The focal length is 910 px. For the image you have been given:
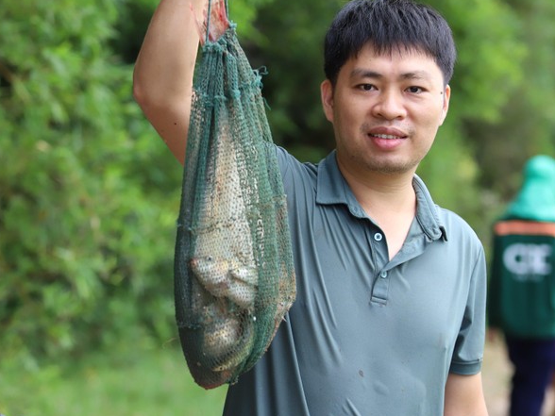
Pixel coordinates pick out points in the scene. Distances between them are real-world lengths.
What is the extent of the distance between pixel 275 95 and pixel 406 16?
6.24m

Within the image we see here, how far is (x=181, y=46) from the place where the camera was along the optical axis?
1.99 m

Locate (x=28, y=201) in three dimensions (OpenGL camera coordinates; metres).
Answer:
(-1.46, 0.04, -5.31)

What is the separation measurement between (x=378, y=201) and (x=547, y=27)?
9083 millimetres

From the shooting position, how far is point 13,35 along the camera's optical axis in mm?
4487

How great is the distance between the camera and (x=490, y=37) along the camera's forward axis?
310 inches

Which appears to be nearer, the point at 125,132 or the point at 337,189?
the point at 337,189

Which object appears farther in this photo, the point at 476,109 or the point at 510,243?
the point at 476,109

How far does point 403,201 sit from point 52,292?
3.31 meters

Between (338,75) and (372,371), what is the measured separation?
703 millimetres

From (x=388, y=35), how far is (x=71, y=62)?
2718mm

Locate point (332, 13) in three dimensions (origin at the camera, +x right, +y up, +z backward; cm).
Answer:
(45, 158, -742)

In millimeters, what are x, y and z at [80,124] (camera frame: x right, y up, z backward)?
(-1138, 486, -5247)

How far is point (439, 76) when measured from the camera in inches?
86.2

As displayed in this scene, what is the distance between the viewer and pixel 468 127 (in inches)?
469

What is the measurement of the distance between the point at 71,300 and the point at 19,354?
1.40 ft

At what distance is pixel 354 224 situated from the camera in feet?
7.07

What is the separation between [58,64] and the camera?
4.43 m

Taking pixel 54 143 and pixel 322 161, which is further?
pixel 54 143

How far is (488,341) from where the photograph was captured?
10.0m

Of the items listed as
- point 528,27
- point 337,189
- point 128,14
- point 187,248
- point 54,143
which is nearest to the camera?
point 187,248

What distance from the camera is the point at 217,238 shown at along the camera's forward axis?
1836mm

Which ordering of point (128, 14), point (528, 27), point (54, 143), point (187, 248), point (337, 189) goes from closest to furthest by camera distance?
1. point (187, 248)
2. point (337, 189)
3. point (54, 143)
4. point (128, 14)
5. point (528, 27)
